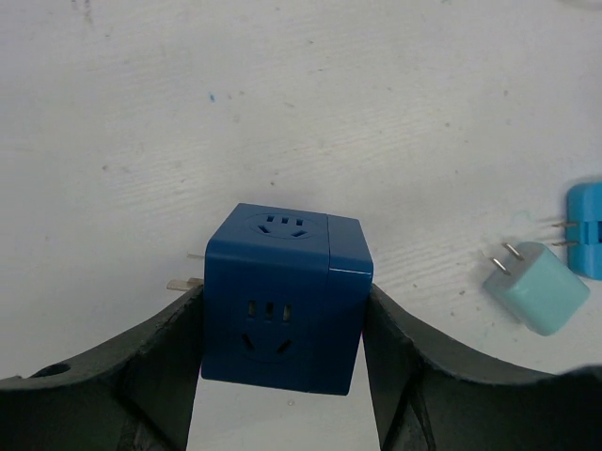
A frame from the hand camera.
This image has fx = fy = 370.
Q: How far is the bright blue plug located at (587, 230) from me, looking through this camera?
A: 9.1 in.
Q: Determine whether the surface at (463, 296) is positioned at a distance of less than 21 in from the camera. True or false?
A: True.
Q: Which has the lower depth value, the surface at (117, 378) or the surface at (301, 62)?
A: The surface at (117, 378).
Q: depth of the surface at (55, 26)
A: 8.4 in.
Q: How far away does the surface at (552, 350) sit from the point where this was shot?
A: 9.9 in.
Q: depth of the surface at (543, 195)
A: 9.5 in.
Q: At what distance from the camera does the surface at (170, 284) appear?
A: 8.9 in.
